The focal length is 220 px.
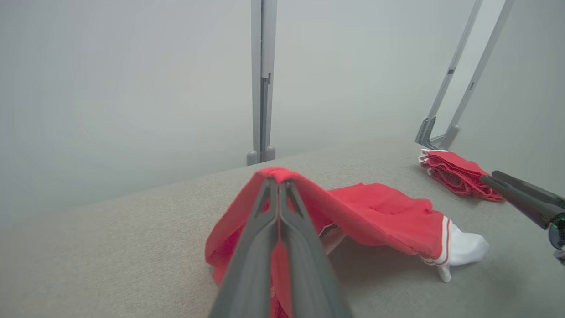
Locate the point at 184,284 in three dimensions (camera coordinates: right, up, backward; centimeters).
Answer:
(-12.1, -15.5, -26.7)

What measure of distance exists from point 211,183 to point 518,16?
4.275 feet

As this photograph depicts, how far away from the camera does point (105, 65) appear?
0.499m

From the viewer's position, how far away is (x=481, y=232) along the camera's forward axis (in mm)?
367

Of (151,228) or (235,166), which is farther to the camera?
(235,166)

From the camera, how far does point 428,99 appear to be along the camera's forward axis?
3.849 feet

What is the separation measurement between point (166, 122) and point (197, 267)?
46.9 cm

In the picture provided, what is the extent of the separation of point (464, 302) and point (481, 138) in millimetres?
1079

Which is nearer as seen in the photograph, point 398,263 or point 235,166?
point 398,263

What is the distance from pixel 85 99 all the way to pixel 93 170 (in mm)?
195

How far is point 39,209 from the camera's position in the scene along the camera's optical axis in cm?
55.8

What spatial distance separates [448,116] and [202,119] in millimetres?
1232

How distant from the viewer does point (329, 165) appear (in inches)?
20.43

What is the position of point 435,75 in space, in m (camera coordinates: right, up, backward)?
(0.753, 0.409, -1.096)

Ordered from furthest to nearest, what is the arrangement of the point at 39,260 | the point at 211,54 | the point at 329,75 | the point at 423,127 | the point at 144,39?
the point at 423,127
the point at 329,75
the point at 211,54
the point at 144,39
the point at 39,260

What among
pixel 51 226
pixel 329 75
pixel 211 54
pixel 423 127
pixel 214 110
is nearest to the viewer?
pixel 51 226

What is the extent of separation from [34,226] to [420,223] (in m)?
0.600

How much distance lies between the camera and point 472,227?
0.375m

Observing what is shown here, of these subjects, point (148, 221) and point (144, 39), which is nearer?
point (148, 221)

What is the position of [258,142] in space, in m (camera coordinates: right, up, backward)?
(-0.087, 0.059, -0.817)

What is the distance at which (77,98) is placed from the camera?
501mm

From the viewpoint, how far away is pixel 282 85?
0.748 metres

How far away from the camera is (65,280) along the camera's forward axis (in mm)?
262
